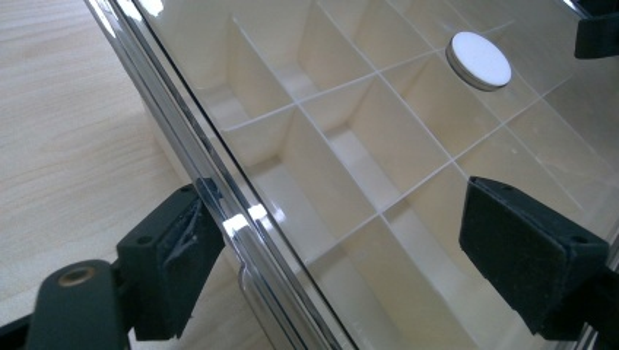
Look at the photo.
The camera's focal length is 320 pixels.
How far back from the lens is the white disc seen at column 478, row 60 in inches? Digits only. 6.2
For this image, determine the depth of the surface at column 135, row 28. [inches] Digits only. 3.8
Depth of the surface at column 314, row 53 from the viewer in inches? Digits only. 8.2
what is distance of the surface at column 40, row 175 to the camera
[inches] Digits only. 5.9
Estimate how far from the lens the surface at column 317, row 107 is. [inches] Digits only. 6.6
